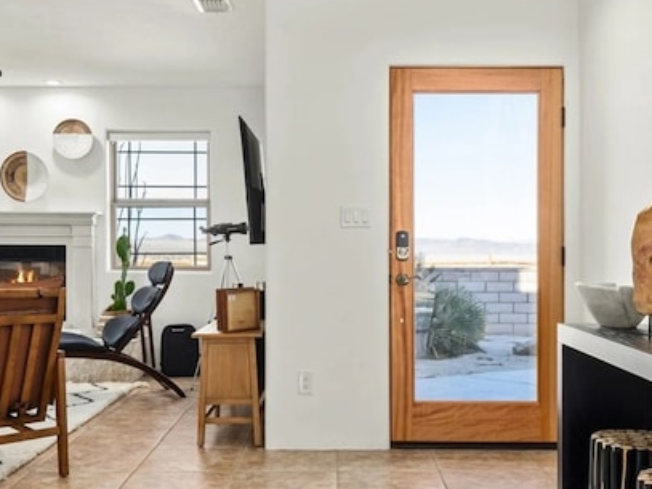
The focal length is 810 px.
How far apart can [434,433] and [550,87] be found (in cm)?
189

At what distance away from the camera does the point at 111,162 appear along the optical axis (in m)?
7.23

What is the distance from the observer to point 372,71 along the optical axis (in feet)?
13.8

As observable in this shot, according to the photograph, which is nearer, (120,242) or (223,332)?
(223,332)

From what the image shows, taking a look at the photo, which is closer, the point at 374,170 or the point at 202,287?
the point at 374,170

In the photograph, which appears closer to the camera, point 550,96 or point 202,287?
point 550,96

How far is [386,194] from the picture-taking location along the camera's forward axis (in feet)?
13.8

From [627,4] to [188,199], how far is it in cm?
463

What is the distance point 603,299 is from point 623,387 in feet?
1.31

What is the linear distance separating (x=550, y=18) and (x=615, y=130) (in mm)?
887

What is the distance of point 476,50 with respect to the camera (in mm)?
4224

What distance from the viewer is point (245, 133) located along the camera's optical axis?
14.7 feet

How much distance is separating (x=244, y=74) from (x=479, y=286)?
313 centimetres

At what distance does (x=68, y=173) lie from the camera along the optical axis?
23.4 feet

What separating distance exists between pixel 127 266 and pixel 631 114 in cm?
466

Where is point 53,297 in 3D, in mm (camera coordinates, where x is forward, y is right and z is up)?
(3606, -1202, -233)

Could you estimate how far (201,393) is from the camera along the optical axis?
4.29 m

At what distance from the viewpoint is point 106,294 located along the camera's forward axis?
7.12 meters

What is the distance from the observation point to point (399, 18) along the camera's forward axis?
423 cm

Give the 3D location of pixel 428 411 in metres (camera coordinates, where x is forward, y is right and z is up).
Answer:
(4.21, 0.53, -0.86)

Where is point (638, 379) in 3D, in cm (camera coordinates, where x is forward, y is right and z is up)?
(309, 119, -51)
